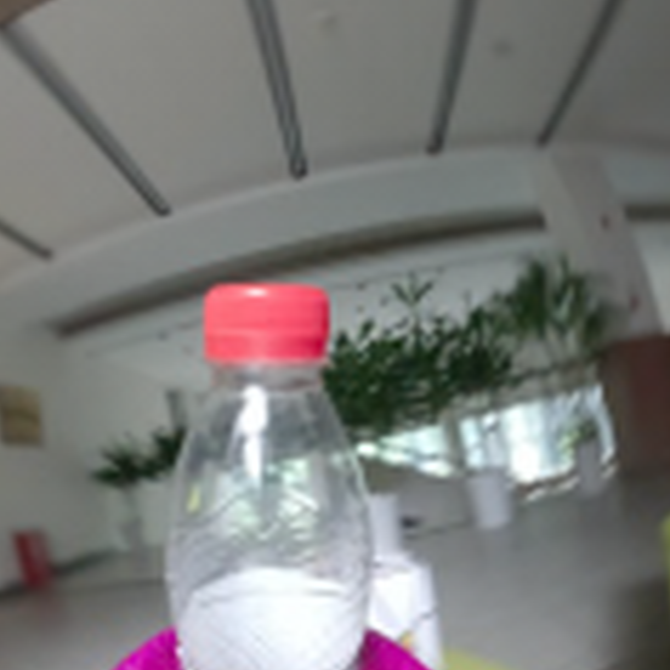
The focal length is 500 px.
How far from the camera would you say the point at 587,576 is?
1.816 m

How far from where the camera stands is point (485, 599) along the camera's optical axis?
1.907 meters

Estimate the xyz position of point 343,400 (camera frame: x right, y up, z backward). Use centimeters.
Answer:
(6.4, -45.3, -349.1)

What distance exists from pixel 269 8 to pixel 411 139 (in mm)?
1896

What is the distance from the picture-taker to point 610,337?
153.91 inches

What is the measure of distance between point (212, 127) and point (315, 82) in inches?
30.78

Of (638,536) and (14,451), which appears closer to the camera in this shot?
(638,536)

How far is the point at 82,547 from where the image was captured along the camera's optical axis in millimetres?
5190

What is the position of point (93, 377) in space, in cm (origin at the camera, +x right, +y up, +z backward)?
(-349.0, -52.3, -663.2)

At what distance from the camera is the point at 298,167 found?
4.007m

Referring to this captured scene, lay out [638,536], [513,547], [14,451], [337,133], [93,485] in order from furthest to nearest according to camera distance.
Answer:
[93,485] → [14,451] → [337,133] → [513,547] → [638,536]

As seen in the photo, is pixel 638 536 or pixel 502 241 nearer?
pixel 638 536

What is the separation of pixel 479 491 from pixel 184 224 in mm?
3344

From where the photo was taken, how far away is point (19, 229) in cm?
351.6

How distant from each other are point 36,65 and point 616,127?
469.4 cm

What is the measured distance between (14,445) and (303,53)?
475.8 cm

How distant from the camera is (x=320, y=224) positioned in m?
5.012

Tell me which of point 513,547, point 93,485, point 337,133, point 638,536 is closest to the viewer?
point 638,536

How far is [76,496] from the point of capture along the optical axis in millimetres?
5415

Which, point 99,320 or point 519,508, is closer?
point 519,508

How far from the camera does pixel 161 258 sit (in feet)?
15.740

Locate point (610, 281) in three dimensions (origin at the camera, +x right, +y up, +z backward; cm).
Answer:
(226.8, 54.3, -361.4)

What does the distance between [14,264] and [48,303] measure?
3.120 ft
